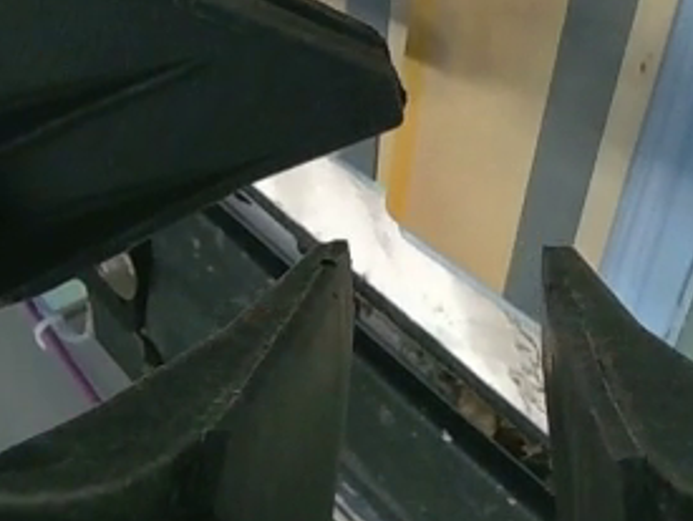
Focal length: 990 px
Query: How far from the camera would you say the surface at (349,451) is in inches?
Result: 12.9
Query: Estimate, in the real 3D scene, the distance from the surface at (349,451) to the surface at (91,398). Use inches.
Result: 8.1
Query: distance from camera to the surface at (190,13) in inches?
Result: 6.1
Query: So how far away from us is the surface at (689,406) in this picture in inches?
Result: 3.3
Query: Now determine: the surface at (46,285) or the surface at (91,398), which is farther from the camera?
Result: surface at (91,398)
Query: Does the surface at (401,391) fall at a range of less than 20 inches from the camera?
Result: yes
